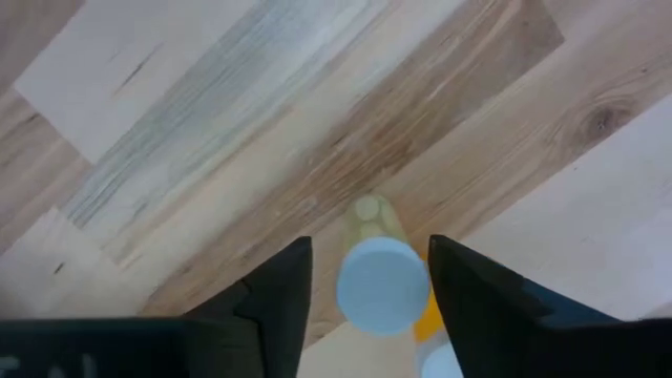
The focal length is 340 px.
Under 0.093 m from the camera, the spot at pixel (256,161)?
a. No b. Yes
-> a.
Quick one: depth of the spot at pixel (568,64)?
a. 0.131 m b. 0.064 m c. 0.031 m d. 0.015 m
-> a.
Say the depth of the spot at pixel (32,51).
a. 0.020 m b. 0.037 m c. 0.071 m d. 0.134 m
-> d.
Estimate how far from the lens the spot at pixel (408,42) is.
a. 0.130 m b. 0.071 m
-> a.
